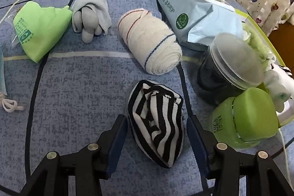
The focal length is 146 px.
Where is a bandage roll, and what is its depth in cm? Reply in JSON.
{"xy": [149, 41], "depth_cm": 13.4}
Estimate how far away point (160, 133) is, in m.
0.11
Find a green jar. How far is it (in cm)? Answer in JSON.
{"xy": [246, 119], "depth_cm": 9.4}
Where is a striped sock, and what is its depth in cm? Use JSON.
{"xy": [156, 123], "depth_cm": 10.8}
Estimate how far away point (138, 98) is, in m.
0.12
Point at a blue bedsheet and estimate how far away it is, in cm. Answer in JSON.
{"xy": [74, 88], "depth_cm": 12.7}
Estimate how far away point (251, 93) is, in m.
0.11
